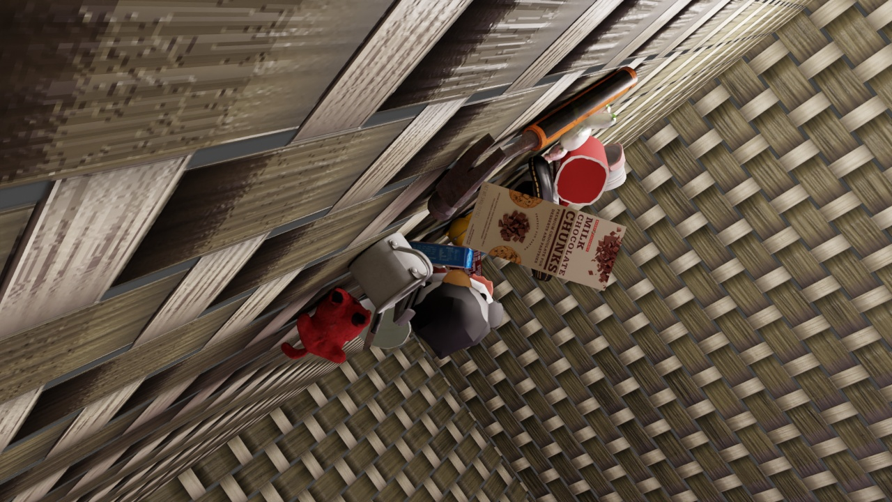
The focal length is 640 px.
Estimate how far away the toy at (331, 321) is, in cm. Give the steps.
Opposite edges: (340, 287), (293, 359)
Real size parallel to the image plane ≈ 12.1 cm
Size in the image = √((340 − 293)² + (359 − 287)²) = 86 px
Depth = focal length × real size ÷ size in the image = 640 × 12.1 ÷ 86 = 90.0 cm
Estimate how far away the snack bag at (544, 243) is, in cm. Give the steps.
Opposite edges: (472, 214), (615, 258)
Real size parallel to the image plane ≈ 21.3 cm
Size in the image = √((615 − 472)² + (258 − 214)²) = 150 px
Depth = focal length × real size ÷ size in the image = 640 × 21.3 ÷ 150 = 90.9 cm
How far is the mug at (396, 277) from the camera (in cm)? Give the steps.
Opposite edges: (364, 293), (420, 251)
Real size parallel to the image plane ≈ 8.6 cm
Size in the image = √((420 − 364)² + (293 − 251)²) = 70 px
Depth = focal length × real size ÷ size in the image = 640 × 8.6 ÷ 70 = 78.6 cm
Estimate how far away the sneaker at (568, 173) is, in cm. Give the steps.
Opposite edges: (510, 187), (626, 161)
Real size parallel to the image plane ≈ 21.0 cm
Size in the image = √((626 − 510)² + (187 − 161)²) = 119 px
Depth = focal length × real size ÷ size in the image = 640 × 21.0 ÷ 119 = 112.9 cm
